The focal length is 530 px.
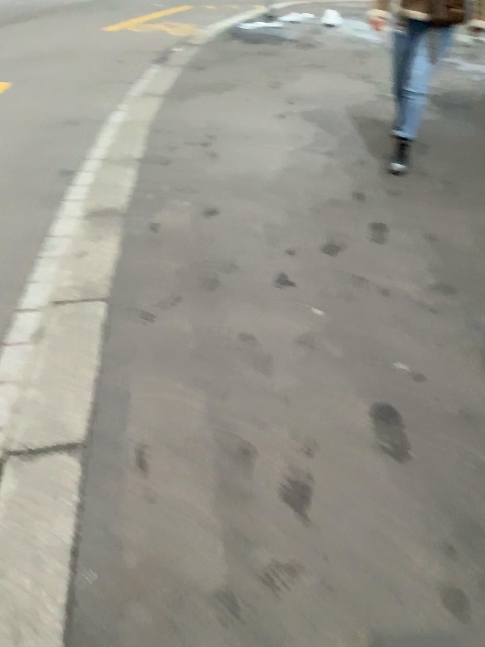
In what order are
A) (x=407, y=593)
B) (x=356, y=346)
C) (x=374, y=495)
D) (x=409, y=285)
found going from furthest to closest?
(x=409, y=285), (x=356, y=346), (x=374, y=495), (x=407, y=593)

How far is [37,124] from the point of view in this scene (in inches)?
169

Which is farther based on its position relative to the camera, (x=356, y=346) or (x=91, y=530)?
(x=356, y=346)

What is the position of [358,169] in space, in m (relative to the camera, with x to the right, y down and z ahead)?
(0.77, -0.96, 3.48)

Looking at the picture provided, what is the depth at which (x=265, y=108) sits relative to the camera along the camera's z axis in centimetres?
455

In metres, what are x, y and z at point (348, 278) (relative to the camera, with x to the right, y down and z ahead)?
(0.49, -0.18, 2.43)

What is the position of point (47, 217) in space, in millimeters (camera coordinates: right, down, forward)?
(-1085, -556, 2990)

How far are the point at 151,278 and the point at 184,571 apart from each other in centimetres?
138

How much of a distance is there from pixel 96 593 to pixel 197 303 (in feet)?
4.00

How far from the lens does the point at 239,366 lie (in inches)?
77.2

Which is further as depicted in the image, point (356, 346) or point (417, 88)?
point (417, 88)

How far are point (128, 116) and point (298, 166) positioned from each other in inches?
67.7

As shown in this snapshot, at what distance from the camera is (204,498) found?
153 centimetres

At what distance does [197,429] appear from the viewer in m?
1.73

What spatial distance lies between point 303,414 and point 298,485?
0.28 m

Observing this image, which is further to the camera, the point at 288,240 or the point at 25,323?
the point at 288,240

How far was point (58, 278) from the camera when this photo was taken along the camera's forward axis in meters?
2.49

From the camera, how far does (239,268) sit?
250cm

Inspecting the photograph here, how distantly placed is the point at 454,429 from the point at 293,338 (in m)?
0.67

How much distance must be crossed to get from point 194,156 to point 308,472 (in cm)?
263

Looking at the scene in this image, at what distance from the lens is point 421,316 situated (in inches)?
86.6

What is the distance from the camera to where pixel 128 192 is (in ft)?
10.6

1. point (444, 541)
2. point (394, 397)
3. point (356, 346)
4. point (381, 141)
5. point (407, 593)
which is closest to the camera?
point (407, 593)
